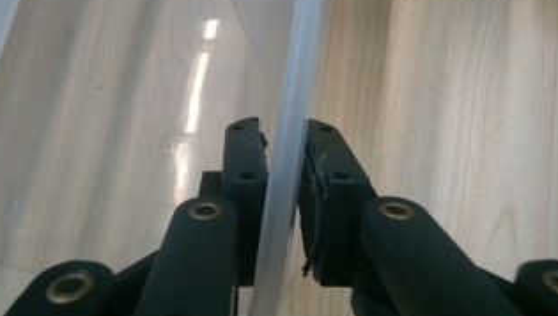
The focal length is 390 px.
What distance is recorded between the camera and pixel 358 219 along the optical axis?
8.2 centimetres

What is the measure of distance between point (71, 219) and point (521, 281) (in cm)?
18.2

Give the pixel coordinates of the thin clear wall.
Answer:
[302,52]

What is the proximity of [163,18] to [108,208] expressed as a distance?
0.103 m

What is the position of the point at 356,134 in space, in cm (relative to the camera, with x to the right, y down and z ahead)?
(3.4, -1.1, 17.3)

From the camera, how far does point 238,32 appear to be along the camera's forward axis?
7.58 inches

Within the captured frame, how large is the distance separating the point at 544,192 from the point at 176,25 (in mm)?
183

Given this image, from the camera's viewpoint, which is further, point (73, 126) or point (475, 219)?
point (73, 126)

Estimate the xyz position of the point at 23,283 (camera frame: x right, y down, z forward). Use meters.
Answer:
(-0.123, 0.060, 0.175)

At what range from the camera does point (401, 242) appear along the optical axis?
2.65 inches

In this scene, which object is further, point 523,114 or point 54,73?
point 54,73

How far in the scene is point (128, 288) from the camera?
0.065 metres

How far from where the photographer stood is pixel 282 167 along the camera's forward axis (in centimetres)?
8.7

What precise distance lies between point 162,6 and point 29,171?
0.111m

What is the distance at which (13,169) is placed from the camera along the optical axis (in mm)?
190

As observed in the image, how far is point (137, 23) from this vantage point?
20.2 cm

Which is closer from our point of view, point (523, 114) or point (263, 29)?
point (523, 114)

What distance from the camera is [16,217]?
18.4cm
